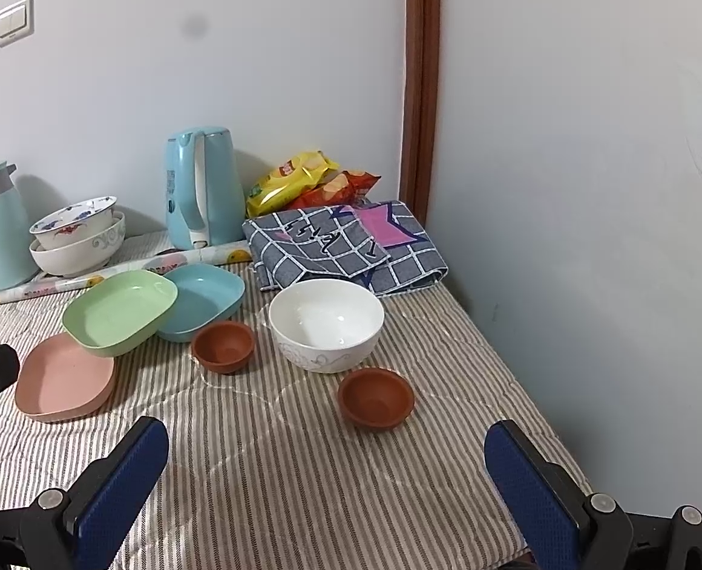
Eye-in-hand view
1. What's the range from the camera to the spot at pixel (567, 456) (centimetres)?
30.8 centimetres.
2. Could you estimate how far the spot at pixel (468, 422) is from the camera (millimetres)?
347 millimetres.
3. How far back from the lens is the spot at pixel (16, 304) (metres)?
0.460 metres.
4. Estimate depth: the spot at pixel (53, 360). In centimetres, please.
36.0 centimetres.
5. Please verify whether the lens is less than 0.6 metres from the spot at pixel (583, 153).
Yes.
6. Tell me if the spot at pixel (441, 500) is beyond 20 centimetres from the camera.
Yes.
